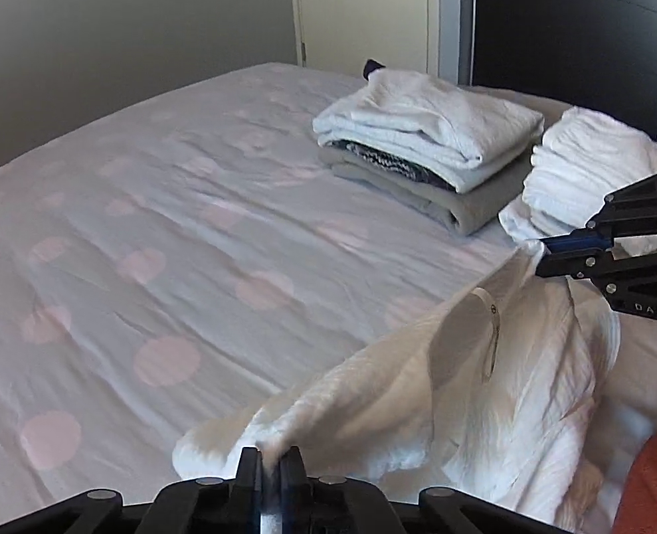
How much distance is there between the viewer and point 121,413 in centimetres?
40.5

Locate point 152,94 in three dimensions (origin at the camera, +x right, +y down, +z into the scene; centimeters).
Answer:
(-71.2, -74.5, 188.9)

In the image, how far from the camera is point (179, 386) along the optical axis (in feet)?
1.419

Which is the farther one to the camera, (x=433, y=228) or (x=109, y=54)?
(x=109, y=54)

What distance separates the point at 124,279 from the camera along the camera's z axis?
1.857ft

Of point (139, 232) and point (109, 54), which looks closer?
point (139, 232)

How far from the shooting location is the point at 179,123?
1.000 metres

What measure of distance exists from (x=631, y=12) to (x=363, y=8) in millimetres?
1153

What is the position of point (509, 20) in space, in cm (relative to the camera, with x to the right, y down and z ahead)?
(70.4, -95.9, 163.3)

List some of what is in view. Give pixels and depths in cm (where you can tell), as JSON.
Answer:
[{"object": "white crinkled garment", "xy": [503, 417]}, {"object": "sewn-in label", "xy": [488, 329]}, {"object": "bed", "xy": [70, 271], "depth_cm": 58.4}]

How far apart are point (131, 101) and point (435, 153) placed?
1.624 m

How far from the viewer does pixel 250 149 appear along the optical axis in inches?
33.74

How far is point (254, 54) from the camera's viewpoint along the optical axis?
217.1cm

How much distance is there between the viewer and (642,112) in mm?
1440

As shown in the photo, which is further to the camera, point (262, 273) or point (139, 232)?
point (139, 232)

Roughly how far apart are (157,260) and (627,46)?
5.498ft

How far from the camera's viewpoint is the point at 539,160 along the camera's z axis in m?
0.561

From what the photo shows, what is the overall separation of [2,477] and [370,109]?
2.067ft
